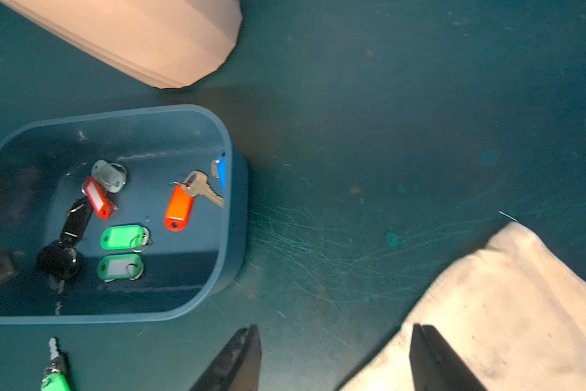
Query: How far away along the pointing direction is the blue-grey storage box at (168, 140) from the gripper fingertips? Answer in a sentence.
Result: In the gripper's forward direction, the gap from the tips to the blue-grey storage box at (168, 140) measures 22.8 cm.
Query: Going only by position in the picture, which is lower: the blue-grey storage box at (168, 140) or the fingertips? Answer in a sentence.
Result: In the picture, the fingertips appear lower than the blue-grey storage box at (168, 140).
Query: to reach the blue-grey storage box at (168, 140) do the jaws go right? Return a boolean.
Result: false
